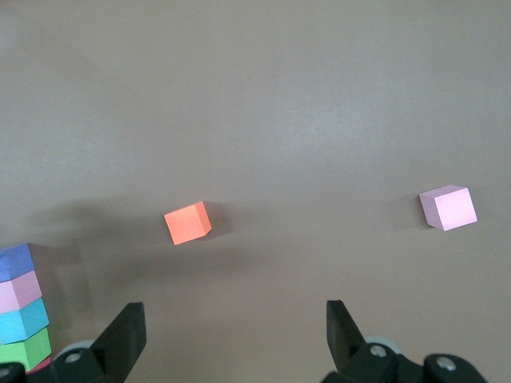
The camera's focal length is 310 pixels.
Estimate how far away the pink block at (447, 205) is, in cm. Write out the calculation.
Physical span ≈ 7.3 cm
Endpoints: (442, 187), (454, 227)
Apparent span = sqrt((454 - 442)^2 + (227 - 187)^2) = 42 px
Depth = focal length * physical span / apparent span = 310 * 7.3 / 42 = 53.9 cm
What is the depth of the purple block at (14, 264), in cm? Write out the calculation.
Physical span ≈ 5.9 cm
Endpoints: (10, 248), (17, 276)
Apparent span = sqrt((17 - 10)^2 + (276 - 248)^2) = 29 px
Depth = focal length * physical span / apparent span = 310 * 5.9 / 29 = 63.1 cm
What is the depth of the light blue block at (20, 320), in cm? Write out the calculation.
Physical span ≈ 6.0 cm
Endpoints: (16, 310), (28, 337)
Apparent span = sqrt((28 - 16)^2 + (337 - 310)^2) = 30 px
Depth = focal length * physical span / apparent span = 310 * 6.0 / 30 = 62.0 cm
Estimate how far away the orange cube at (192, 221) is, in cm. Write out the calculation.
Physical span ≈ 7.3 cm
Endpoints: (169, 230), (207, 216)
Apparent span = sqrt((207 - 169)^2 + (230 - 216)^2) = 40 px
Depth = focal length * physical span / apparent span = 310 * 7.3 / 40 = 56.6 cm
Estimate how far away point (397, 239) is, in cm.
59.8
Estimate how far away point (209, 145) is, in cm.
60.4
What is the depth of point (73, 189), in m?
0.630
